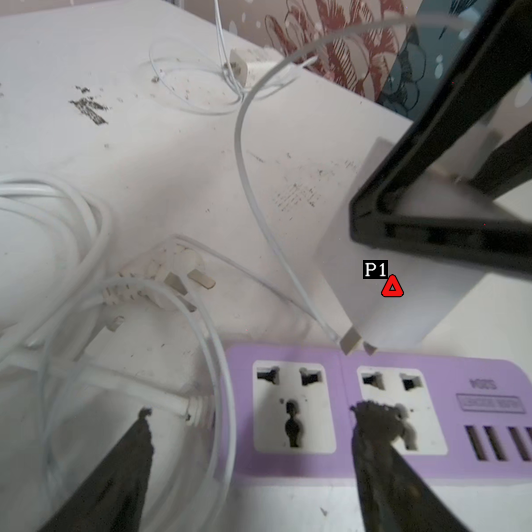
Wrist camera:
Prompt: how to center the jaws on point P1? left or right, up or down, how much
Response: Jog 4.4 cm right and 4.1 cm up.

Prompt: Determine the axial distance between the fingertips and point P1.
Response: Approx. 1.5 cm.

